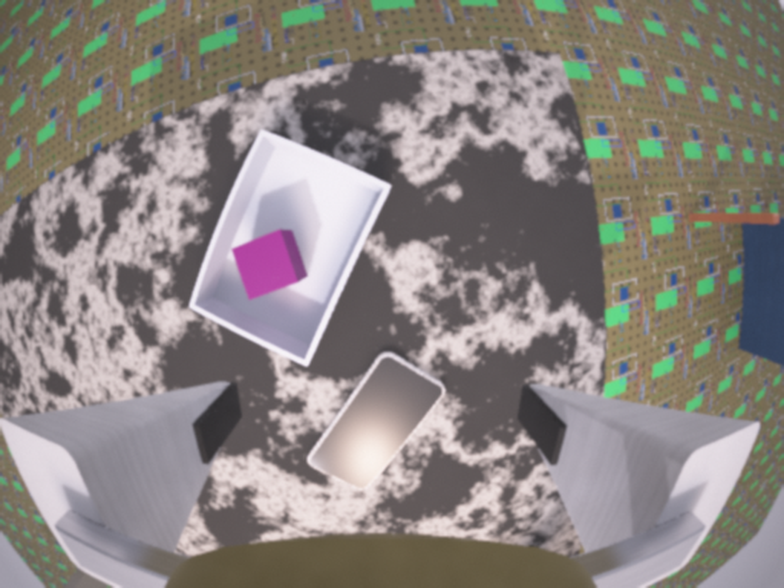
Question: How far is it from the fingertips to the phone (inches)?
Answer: 9.2

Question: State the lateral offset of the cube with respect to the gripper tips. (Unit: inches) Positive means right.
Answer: -3.3

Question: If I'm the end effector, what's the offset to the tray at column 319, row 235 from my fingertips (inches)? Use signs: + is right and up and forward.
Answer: -2.1, 2.1, 8.0

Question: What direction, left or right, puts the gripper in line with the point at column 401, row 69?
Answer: right

